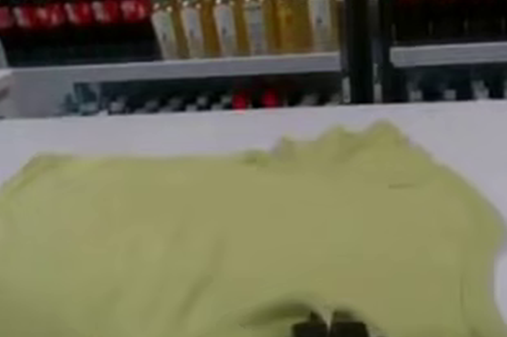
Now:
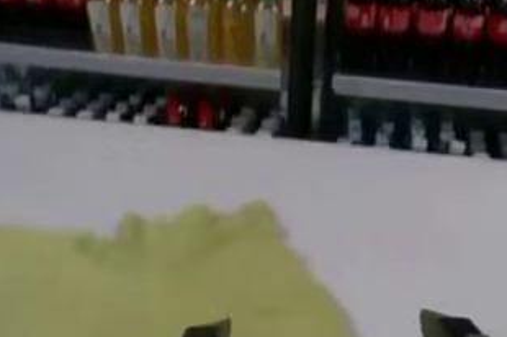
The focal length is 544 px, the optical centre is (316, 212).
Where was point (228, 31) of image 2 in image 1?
[284, 21]
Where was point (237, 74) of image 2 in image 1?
[298, 61]
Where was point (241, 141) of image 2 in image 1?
[315, 110]
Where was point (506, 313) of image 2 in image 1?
out of view
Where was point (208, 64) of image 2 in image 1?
[268, 56]
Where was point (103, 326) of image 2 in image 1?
[221, 273]
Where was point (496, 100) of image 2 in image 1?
out of view
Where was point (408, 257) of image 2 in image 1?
[491, 191]
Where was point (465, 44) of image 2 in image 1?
out of view
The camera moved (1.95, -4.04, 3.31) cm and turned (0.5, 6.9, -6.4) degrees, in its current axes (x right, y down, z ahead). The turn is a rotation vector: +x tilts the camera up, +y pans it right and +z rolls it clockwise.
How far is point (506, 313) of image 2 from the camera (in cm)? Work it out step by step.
In image 1: out of view, so can't triangulate
Estimated depth ≈ 42.1 cm
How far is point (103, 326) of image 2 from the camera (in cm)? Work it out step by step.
In image 1: (221, 273)
Lens distortion: small
Without the rotation = (221, 273) rotated by (-0.5, -6.9, 6.4) degrees = (145, 265)
Disparity in y = 265 − 326 = -61 px
Pixels from centre = 265 − 212 = 53 px
Depth = (focal length × move down − pixels from centre × move ahead) ÷ disparity = (544 × (-4.04) − 53 × 3.31) ÷ (-61) = (-2197.76 − 175.43) ÷ (-61) = -2373.19 ÷ (-61) = 38.9 cm
